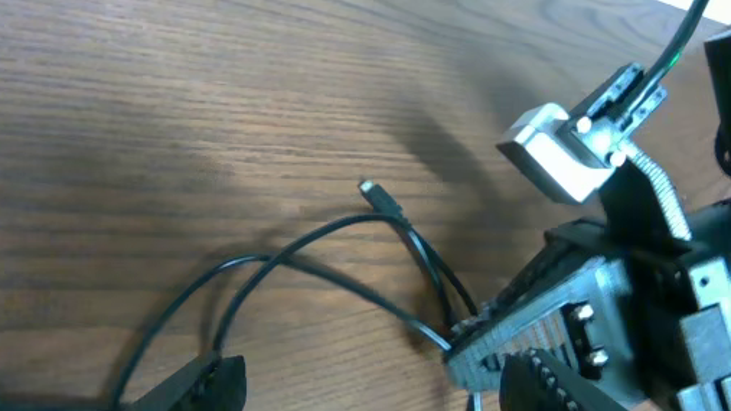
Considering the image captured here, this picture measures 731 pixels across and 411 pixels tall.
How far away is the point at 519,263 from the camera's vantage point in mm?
314

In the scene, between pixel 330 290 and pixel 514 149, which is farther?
pixel 330 290

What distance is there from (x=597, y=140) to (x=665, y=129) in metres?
0.420

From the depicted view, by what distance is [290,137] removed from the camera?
0.268m

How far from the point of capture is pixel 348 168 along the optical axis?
0.277 metres

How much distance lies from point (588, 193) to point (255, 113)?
0.176 m

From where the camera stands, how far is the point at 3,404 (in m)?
0.161

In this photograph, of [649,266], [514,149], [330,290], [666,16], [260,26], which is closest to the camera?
[649,266]

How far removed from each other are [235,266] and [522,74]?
31.9cm

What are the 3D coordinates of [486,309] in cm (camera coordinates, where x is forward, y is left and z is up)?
(21.2, -5.5, -4.7)

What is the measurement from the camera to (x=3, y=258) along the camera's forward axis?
17.9 centimetres

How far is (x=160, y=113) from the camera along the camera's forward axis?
23.6 centimetres

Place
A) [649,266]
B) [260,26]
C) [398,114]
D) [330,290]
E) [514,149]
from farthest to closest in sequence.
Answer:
[398,114]
[260,26]
[330,290]
[514,149]
[649,266]

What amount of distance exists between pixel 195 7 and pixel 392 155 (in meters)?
0.145

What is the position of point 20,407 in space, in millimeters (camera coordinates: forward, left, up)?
(163, 120, -70)

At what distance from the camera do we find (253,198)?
0.240m

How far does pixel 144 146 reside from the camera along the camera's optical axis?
0.738 feet

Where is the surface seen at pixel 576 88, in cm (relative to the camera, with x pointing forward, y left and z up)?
(45.5, -20.7, 11.5)

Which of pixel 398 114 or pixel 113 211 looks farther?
pixel 398 114

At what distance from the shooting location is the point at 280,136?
26.4cm

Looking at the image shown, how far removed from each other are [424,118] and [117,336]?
23.0 cm

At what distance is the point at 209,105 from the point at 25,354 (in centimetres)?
14.0
